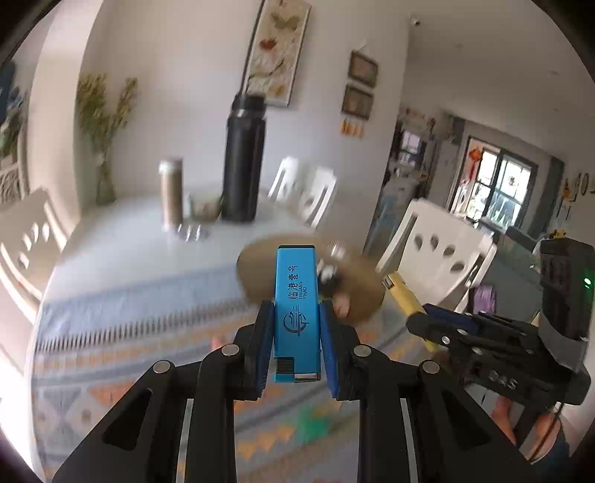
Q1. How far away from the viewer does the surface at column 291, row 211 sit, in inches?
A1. The estimated depth of the surface at column 291, row 211 from the camera is 37.5 inches.

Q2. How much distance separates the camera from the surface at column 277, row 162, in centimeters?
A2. Measured from the camera, the surface at column 277, row 162 is 113.7 centimeters away.

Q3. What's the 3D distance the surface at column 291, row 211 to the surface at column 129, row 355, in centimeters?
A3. The straight-line distance between the surface at column 291, row 211 and the surface at column 129, row 355 is 80.8 centimeters.

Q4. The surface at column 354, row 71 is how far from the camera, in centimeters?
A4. Along the camera's viewing axis, the surface at column 354, row 71 is 103.8 centimeters out.

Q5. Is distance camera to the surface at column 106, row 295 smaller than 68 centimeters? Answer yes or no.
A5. yes

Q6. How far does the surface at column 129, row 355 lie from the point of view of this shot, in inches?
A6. Measured from the camera, the surface at column 129, row 355 is 9.6 inches away.

